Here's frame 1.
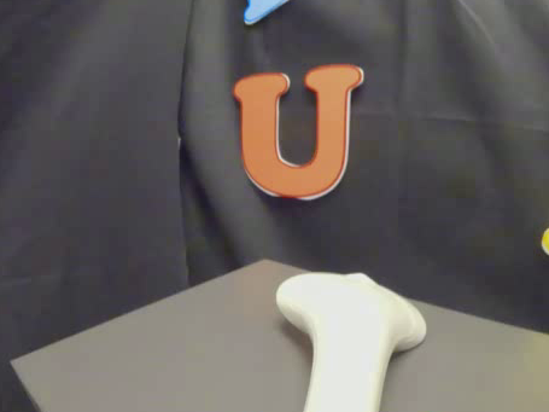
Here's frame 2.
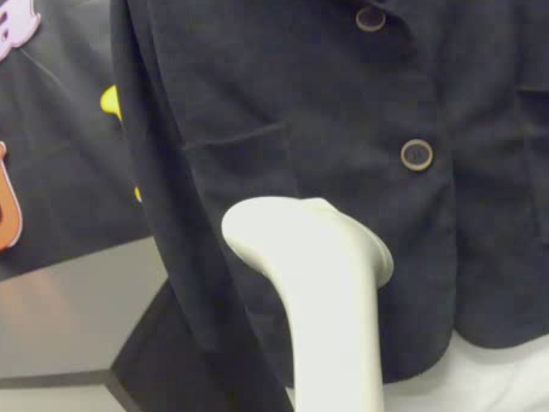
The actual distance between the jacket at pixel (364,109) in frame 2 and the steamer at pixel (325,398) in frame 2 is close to 23 centimetres.
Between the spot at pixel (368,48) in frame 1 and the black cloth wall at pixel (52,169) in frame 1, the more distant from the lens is the black cloth wall at pixel (52,169) in frame 1.
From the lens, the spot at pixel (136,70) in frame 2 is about 32 centimetres away.
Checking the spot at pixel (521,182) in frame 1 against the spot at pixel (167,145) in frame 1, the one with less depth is the spot at pixel (521,182) in frame 1.
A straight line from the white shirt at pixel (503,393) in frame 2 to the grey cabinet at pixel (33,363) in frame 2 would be 44 centimetres long.
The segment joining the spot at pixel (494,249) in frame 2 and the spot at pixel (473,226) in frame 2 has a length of 3 centimetres.
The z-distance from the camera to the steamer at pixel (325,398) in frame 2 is 11 centimetres.
